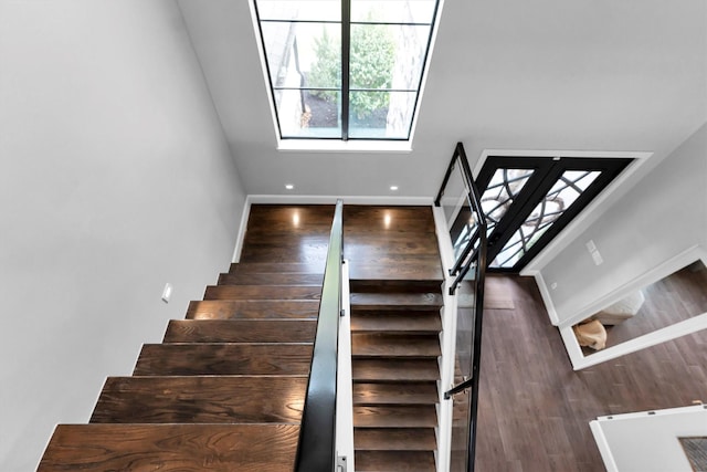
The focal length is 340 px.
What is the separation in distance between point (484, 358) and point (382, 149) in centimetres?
278

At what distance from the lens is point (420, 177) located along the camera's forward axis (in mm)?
3797

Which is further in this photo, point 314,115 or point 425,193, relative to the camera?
point 425,193

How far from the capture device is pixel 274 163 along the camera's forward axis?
3625 millimetres

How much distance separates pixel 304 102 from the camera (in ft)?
10.6

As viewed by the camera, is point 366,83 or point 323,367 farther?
point 366,83

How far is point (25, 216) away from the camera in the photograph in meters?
1.19

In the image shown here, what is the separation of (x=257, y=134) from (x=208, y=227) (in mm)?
1041

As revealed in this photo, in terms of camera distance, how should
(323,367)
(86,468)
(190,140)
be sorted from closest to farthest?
1. (323,367)
2. (86,468)
3. (190,140)

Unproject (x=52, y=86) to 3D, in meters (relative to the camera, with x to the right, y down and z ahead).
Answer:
(-1.13, -0.56, 1.28)

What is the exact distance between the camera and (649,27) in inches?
89.0

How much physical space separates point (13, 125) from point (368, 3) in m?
2.28

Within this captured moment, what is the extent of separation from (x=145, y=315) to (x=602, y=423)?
4.38m

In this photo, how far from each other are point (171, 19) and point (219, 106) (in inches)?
34.1

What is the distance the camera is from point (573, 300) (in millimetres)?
4215

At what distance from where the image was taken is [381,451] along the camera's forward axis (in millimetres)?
3152

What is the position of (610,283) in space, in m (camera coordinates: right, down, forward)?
(2.79, 0.52, 3.72)

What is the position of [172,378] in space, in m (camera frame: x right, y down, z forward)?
(-0.85, 0.67, 1.62)

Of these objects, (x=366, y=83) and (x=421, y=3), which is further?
(x=366, y=83)

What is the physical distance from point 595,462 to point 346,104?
432cm

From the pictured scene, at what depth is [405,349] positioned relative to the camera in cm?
331

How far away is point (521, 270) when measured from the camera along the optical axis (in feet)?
16.4

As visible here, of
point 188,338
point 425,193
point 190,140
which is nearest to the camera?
point 188,338
